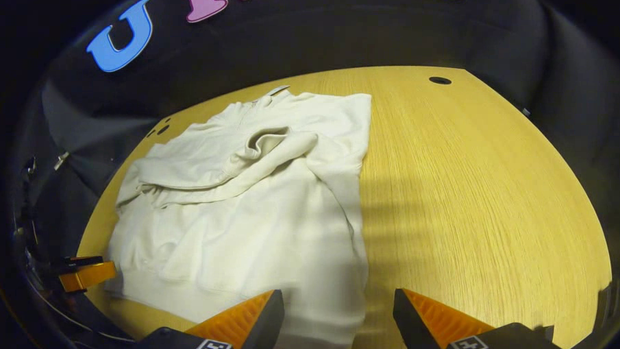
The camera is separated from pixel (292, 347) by 12cm.
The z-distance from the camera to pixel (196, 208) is 28cm.
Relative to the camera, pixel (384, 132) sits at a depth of 31cm.
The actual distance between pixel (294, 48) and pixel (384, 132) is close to 43cm.
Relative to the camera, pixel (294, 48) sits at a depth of 53cm.
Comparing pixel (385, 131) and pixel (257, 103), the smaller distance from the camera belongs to pixel (385, 131).
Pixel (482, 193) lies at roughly 19cm from the camera.
